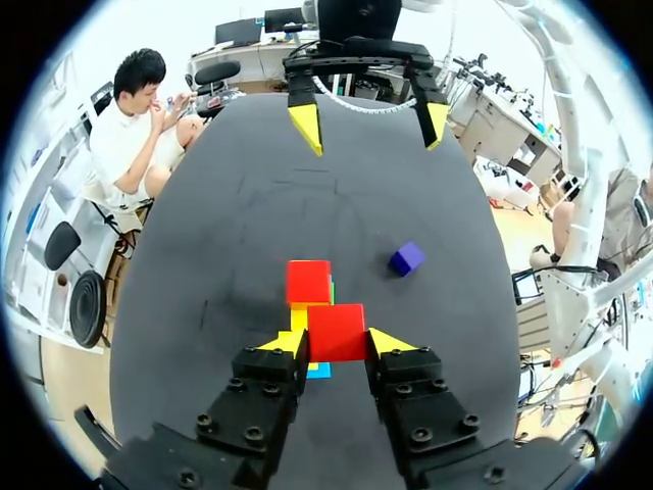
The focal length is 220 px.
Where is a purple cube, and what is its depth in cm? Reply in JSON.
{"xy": [406, 259], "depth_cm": 26.5}
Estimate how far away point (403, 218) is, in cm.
33.4
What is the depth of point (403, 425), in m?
0.04
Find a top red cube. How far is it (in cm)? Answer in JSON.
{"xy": [307, 276], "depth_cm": 15.2}
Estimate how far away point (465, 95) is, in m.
1.61
